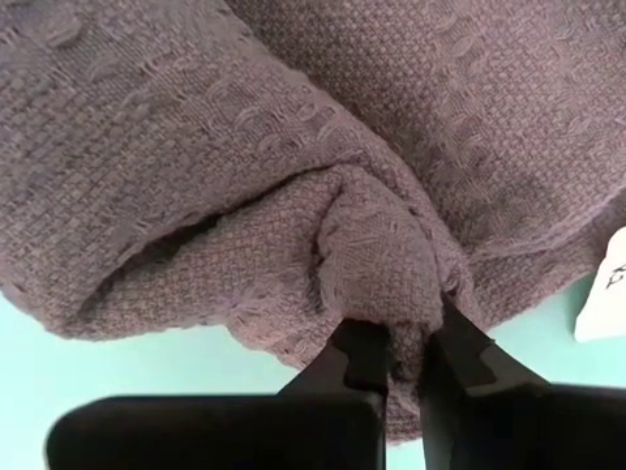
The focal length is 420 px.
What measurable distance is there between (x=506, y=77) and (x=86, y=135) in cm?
10.0

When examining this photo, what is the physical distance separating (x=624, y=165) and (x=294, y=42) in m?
0.100

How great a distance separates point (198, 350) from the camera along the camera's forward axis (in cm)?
14.5

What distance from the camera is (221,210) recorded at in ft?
0.307

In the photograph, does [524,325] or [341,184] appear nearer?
[341,184]

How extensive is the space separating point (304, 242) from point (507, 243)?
61 mm

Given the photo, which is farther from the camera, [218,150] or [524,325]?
[524,325]

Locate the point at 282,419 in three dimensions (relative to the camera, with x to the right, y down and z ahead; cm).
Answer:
(-0.2, 1.4, 3.3)

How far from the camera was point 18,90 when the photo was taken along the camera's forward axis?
0.261ft

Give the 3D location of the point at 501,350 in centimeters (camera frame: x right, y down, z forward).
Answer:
(3.2, 2.0, 6.8)

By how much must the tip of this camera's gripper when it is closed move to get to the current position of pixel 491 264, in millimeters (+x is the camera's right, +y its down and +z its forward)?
(32, -10, 12)

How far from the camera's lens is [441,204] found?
11.6 cm

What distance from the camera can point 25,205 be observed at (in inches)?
3.33

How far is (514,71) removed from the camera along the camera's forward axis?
4.19 inches

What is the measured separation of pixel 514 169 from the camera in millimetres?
110

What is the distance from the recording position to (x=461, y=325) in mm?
78

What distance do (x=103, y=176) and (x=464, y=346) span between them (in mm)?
75

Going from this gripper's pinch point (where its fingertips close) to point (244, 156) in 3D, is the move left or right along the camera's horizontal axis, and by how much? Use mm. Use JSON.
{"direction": "left", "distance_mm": 35}

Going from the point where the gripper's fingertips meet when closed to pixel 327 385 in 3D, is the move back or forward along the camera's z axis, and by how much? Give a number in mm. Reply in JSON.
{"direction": "back", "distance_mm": 49}

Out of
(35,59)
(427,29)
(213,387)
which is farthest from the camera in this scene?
(213,387)

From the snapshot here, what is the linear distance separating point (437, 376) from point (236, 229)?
0.050 meters

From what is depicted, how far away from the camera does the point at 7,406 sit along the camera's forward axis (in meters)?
0.165

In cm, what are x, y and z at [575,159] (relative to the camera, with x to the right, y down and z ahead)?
(7.4, -2.1, 11.0)

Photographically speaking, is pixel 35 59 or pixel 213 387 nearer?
pixel 35 59

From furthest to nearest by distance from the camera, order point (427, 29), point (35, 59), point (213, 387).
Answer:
point (213, 387)
point (427, 29)
point (35, 59)

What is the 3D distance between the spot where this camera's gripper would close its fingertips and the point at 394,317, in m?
0.025

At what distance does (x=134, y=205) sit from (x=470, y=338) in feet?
0.228
